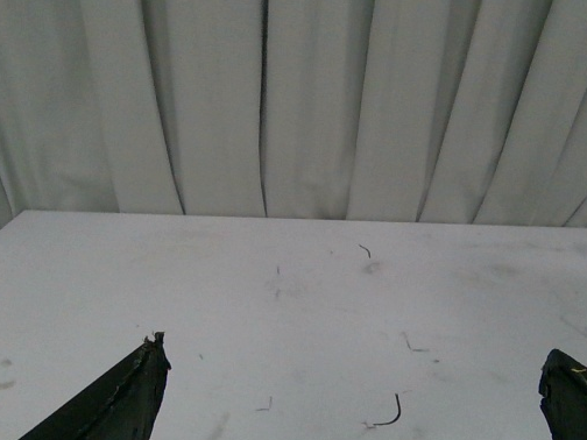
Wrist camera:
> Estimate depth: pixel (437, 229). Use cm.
68.2 cm
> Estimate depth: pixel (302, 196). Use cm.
67.9 cm
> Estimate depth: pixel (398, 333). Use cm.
48.3 cm
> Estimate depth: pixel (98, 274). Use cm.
56.8 cm
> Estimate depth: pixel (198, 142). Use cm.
62.9 cm
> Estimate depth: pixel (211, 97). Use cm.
59.2 cm
